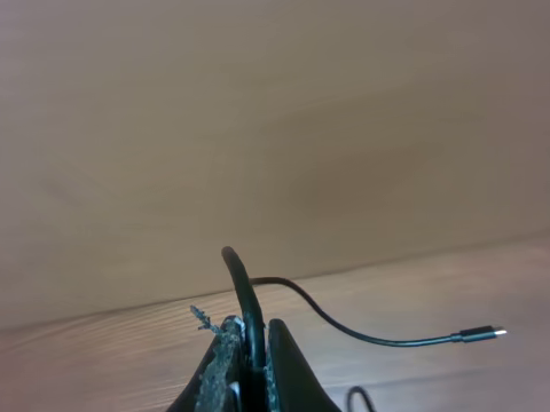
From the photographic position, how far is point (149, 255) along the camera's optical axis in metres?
0.52

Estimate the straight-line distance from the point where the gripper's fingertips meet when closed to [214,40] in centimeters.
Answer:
26.6

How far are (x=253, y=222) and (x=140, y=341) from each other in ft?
0.98

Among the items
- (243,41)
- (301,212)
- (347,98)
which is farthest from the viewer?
(301,212)

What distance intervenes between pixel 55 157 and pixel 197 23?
0.676 ft

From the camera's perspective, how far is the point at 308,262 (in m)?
0.57

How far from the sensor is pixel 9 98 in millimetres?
317

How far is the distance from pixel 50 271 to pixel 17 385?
0.759 feet

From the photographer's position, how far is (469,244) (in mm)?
575

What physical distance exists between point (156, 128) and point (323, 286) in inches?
14.47

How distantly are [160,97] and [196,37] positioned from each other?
0.07 meters

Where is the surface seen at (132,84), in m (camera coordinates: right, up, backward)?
(-0.124, 0.106, -0.318)

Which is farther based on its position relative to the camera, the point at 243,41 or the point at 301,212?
the point at 301,212

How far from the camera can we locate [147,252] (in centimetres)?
50.9

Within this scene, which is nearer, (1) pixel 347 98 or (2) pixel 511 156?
(1) pixel 347 98

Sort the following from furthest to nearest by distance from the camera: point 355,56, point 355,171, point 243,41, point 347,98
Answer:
point 355,171 > point 347,98 > point 355,56 > point 243,41

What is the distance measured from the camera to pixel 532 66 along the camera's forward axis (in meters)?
0.35

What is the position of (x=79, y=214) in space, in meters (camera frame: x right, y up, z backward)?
(-0.235, -0.010, -0.440)

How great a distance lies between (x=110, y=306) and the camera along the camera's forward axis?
2.008ft

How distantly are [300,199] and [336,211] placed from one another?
0.181ft

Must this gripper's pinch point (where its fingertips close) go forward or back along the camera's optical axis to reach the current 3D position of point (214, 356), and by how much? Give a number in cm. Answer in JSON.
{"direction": "back", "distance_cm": 2.3}

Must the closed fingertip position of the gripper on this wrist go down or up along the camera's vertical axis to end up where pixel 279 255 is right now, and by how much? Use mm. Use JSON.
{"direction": "down", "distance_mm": 39}

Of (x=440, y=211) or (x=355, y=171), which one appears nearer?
(x=355, y=171)

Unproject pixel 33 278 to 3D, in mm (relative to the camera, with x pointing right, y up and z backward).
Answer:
(-352, -106, -529)

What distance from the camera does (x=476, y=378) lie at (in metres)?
0.48

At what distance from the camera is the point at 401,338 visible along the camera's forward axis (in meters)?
0.53

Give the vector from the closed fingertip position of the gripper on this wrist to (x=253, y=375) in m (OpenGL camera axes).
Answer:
(-0.002, -0.002, 0.015)
